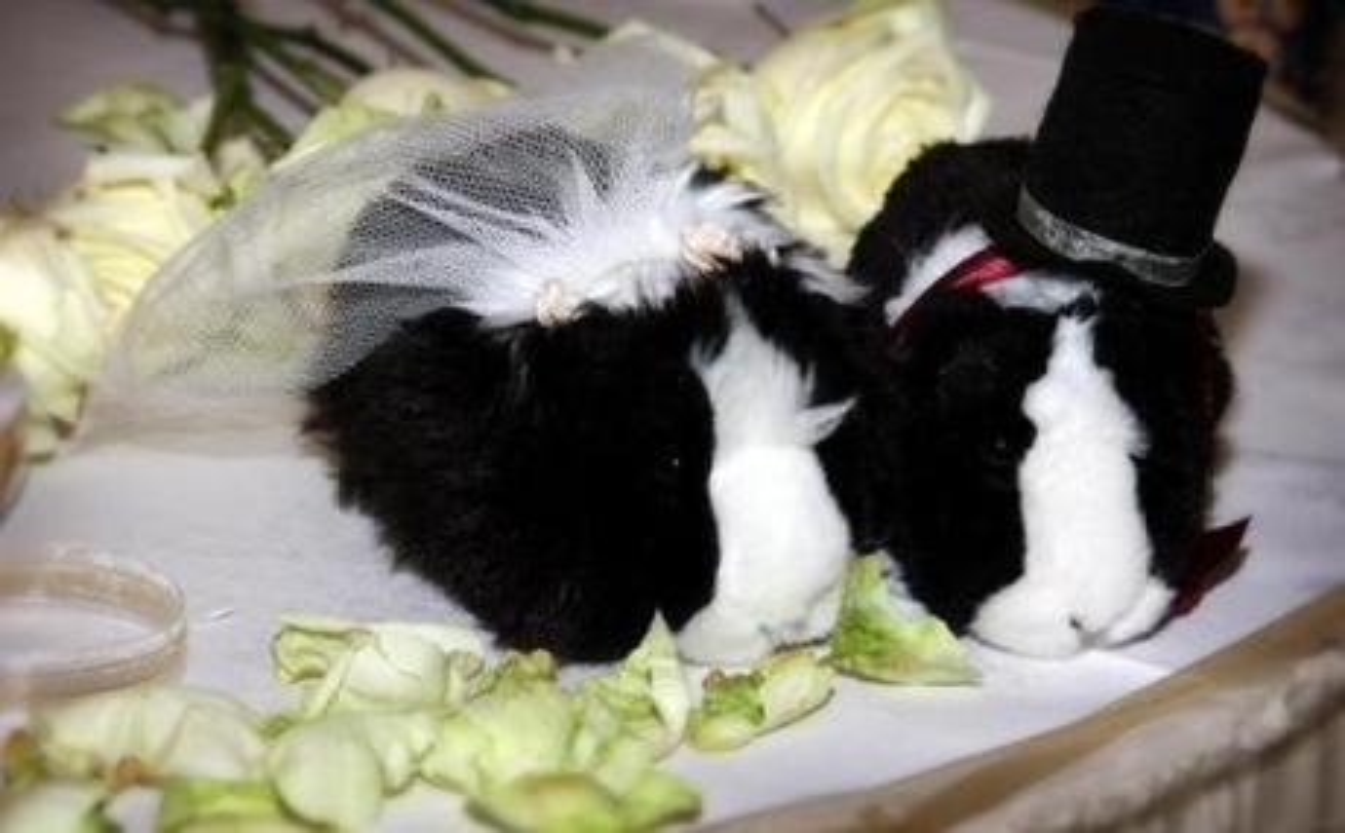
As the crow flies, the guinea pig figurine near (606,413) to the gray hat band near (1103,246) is 13 cm.
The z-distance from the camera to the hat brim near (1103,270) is 83 cm.
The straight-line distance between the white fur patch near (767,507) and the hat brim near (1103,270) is 10 cm.
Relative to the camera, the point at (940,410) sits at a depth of 84 cm.
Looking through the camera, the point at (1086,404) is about 83 cm away.
